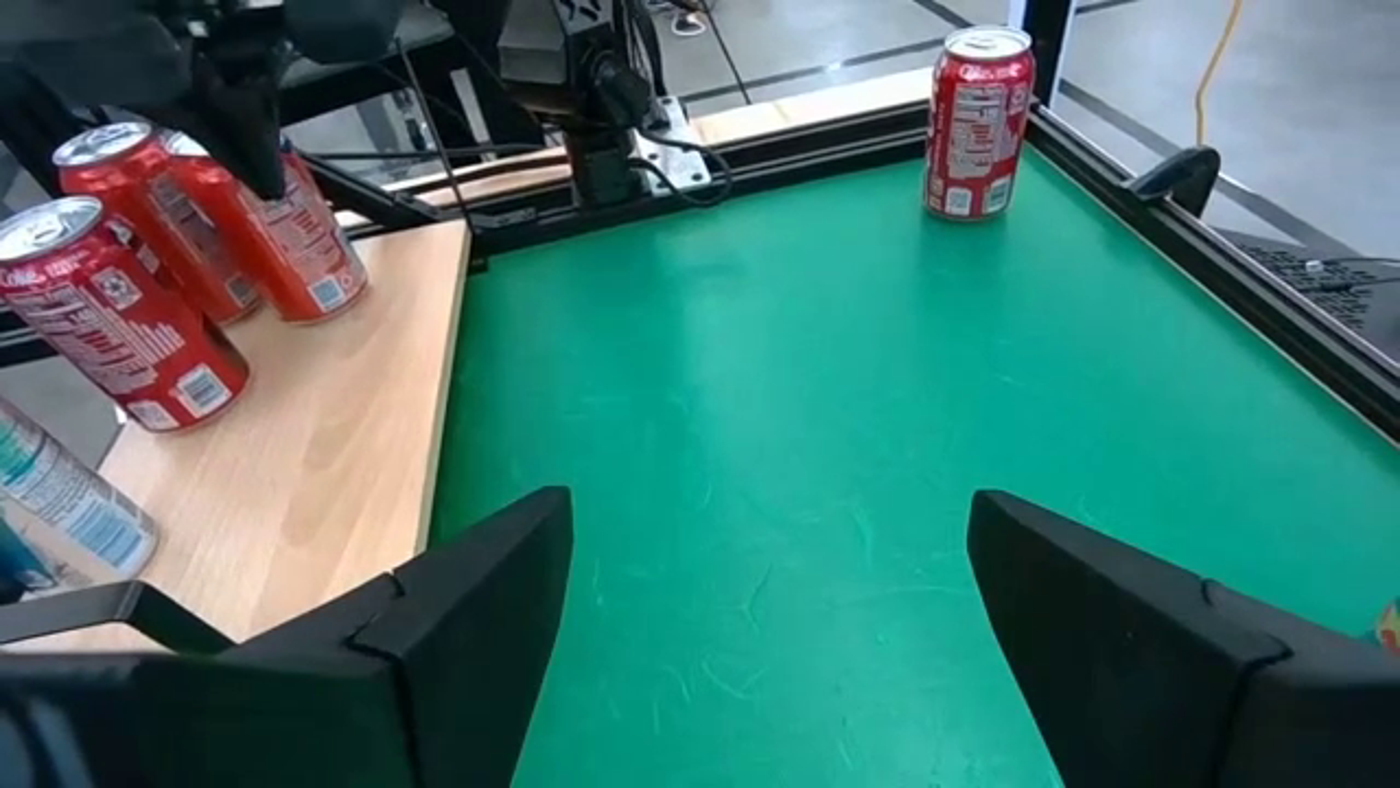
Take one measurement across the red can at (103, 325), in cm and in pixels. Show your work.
Physical size ≈ 5.7 cm
Endpoints: (70, 359), (154, 275)
Size in pixels = √((154 - 70)² + (359 - 275)²) = 119 px
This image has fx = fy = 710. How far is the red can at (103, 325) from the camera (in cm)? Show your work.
Distance = focal length × physical size / size in pixels = 710 × 5.7 / 119 = 34.0 cm
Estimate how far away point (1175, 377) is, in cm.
41.0
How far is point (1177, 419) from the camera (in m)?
0.390
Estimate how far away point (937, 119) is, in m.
0.500
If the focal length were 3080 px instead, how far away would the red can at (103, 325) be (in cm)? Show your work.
Distance = focal length × physical size / size in pixels = 3080 × 5.7 / 119 = 147.5 cm
